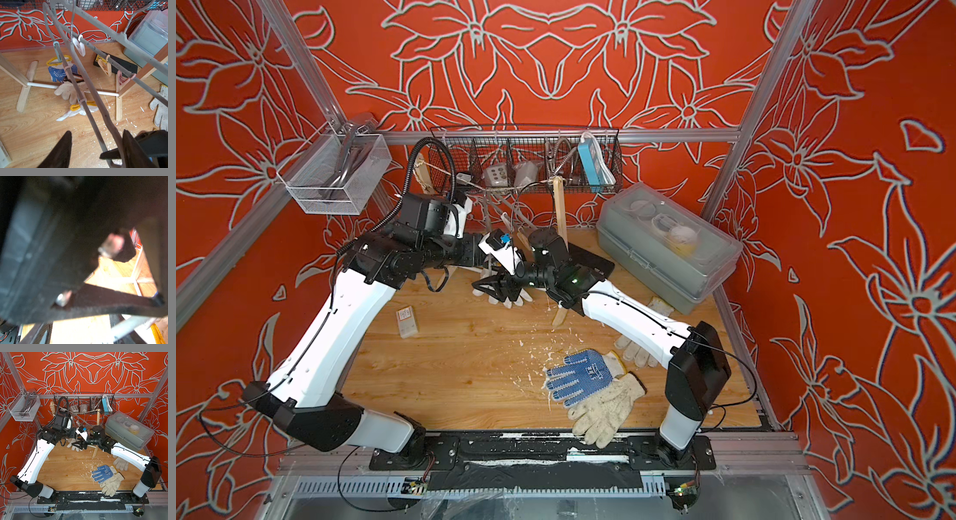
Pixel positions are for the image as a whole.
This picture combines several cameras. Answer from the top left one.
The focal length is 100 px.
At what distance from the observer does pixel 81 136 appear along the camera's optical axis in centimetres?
40.5

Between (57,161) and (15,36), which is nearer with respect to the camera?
(57,161)

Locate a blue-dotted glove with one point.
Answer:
[61,71]

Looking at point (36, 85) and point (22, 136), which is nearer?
point (22, 136)

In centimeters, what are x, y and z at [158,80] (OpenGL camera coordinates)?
(44.0, 1.9, -51.3)

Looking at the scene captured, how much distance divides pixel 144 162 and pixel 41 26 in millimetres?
550

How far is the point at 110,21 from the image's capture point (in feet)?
1.610

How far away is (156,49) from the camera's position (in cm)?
39.8

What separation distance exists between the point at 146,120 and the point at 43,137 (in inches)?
18.25

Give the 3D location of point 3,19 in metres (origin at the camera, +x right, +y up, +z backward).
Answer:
(-0.311, 0.238, -0.410)

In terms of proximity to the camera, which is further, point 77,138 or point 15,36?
point 15,36

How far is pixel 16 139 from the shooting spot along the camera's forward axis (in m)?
0.395

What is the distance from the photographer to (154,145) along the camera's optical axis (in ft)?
0.308

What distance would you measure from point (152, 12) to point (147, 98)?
38.8 cm

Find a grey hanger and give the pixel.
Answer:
(140,54)

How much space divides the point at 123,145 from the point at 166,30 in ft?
1.612

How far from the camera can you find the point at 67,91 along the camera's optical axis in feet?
1.494

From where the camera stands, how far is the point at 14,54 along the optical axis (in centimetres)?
51.1

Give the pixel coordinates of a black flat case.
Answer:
[124,65]

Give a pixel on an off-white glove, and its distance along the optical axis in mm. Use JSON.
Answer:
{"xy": [68, 90], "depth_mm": 454}

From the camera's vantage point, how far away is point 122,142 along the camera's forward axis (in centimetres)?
8.9
